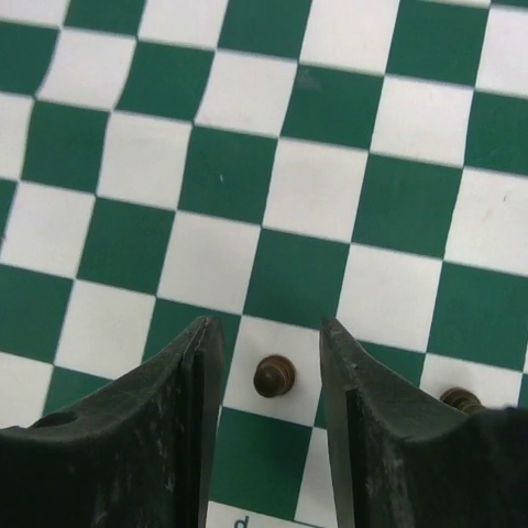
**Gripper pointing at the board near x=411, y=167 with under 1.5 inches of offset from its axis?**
No

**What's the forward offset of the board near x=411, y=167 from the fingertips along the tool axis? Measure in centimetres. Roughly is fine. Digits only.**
7

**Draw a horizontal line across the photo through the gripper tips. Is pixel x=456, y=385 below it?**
Yes

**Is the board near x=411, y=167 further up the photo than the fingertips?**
Yes

